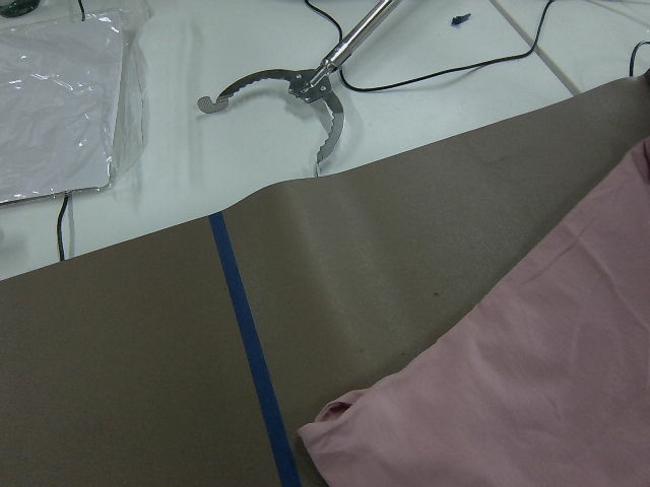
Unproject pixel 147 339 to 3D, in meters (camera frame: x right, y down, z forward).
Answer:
(-0.113, 0.059, 0.300)

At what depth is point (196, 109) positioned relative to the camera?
55.3 cm

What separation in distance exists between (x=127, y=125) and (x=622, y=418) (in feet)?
1.772

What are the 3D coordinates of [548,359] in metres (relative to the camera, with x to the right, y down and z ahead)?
(0.132, 0.067, 0.279)

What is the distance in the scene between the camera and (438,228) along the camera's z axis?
0.329 meters

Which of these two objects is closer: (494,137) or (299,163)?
(494,137)

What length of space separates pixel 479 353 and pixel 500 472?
0.064 meters

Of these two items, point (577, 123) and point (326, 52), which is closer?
point (577, 123)

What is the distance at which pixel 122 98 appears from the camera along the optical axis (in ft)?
1.861

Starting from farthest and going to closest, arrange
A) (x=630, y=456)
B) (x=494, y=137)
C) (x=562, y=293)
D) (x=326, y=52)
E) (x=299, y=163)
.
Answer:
(x=326, y=52) → (x=299, y=163) → (x=494, y=137) → (x=562, y=293) → (x=630, y=456)

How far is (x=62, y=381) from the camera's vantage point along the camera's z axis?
290mm

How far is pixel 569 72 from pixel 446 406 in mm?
456

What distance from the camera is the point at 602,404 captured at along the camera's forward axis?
263mm

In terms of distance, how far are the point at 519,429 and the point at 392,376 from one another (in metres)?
0.074

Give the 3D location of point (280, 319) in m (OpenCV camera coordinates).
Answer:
(-0.029, 0.047, 0.302)

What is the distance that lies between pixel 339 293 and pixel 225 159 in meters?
0.266

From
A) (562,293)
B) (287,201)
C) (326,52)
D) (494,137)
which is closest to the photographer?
(562,293)

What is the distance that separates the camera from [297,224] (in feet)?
1.101

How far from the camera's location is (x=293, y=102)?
0.549m

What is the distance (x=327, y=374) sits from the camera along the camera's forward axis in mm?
282

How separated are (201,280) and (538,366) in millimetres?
218

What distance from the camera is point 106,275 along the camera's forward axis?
32.6cm

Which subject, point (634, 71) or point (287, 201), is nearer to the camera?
point (287, 201)
